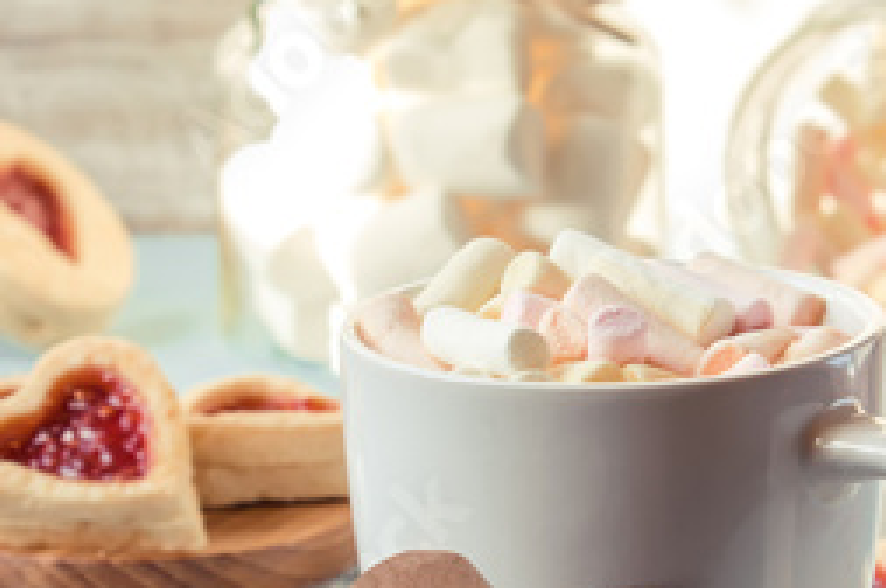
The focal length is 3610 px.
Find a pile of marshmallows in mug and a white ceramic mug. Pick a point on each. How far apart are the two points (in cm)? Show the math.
Pile of marshmallows in mug: pixel (597, 316), depth ≈ 54.9 cm
White ceramic mug: pixel (712, 551), depth ≈ 54.0 cm
Offset across the image ≈ 3.9 cm
Depth offset = 54.9 - 54.0 = 0.9 cm
Total distance = sqrt(offset across the image^2 + depth offset^2) = sqrt(3.9^2 + 0.9^2) = 4.0 cm
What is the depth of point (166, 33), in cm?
117.2
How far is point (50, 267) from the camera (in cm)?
91.1
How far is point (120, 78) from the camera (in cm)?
118.0
